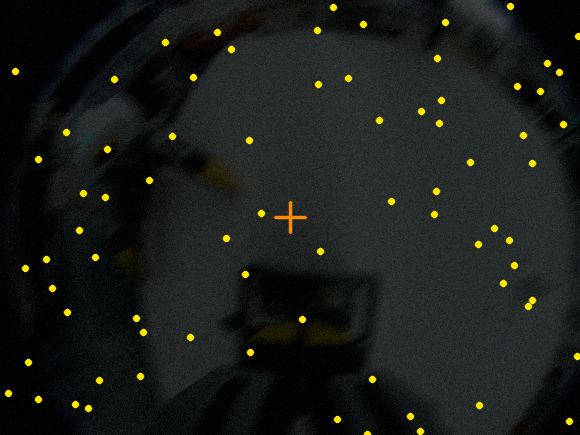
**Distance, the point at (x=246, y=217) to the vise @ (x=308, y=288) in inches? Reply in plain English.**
Going straight from the point at (x=246, y=217) to the vise @ (x=308, y=288) covers 4 in.

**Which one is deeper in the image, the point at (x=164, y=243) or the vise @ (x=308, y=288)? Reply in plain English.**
Between the vise @ (x=308, y=288) and the point at (x=164, y=243), the one lying at greater depth is the point at (x=164, y=243).

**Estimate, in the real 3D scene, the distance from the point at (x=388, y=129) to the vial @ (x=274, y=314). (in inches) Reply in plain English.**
Going straight from the point at (x=388, y=129) to the vial @ (x=274, y=314) covers 9 in.

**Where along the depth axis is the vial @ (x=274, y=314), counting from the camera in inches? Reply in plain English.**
The vial @ (x=274, y=314) lies at roughly 5 in from the camera.

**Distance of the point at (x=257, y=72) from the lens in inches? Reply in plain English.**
From where the picture was taken, the point at (x=257, y=72) is about 10 in away.

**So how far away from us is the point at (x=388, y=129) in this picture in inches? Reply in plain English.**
The camera's distance to the point at (x=388, y=129) comes out to 8 in.

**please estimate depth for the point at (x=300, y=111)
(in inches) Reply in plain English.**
By my estimate, the point at (x=300, y=111) is 9 in from the camera.

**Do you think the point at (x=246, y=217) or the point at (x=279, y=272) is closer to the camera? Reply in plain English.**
In the comparison between the point at (x=246, y=217) and the point at (x=279, y=272), the closer to the camera is the point at (x=279, y=272).

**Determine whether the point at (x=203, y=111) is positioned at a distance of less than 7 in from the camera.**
no

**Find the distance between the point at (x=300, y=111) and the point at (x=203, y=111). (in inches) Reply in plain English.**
Between the point at (x=300, y=111) and the point at (x=203, y=111), the distance is 7 in.

